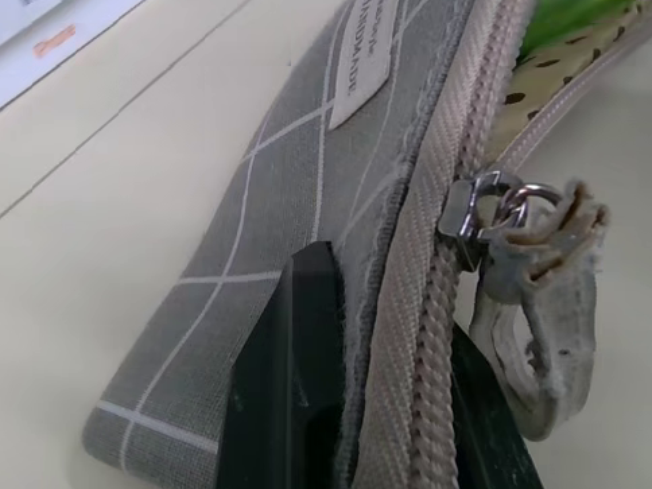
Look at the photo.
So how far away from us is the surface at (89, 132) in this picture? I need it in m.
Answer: 0.257 metres
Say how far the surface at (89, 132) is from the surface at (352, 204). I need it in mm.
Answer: 212 millimetres
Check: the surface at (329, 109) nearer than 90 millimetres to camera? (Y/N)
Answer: N
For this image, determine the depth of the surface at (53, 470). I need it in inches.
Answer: 5.3 inches
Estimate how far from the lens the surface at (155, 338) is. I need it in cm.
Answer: 14.5 centimetres
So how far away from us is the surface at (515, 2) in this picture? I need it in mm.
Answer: 82 millimetres
